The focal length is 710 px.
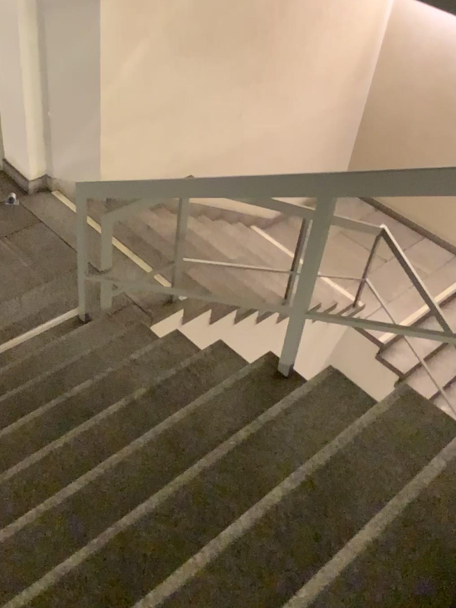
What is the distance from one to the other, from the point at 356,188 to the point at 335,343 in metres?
0.67

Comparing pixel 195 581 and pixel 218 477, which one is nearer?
pixel 195 581

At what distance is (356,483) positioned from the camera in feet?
7.05

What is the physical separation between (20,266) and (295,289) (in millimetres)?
2639

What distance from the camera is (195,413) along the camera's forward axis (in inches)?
108

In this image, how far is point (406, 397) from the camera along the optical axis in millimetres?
2441

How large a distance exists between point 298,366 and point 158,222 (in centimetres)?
202

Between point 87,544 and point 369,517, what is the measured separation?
839mm

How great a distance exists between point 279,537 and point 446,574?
1.47 ft

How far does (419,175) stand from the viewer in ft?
6.85

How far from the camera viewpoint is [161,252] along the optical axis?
4.32 metres

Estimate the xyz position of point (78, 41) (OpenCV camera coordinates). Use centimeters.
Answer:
(-100, -175, 461)

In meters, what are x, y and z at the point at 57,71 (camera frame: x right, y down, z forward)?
(-1.17, -1.59, 4.74)

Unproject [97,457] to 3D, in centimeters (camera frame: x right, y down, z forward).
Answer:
(-48, 57, 264)

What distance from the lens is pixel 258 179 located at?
8.37 ft

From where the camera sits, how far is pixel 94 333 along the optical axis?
3873 mm

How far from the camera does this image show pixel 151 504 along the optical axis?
229 cm

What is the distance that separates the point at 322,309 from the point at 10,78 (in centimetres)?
310

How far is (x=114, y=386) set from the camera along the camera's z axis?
3.15 metres
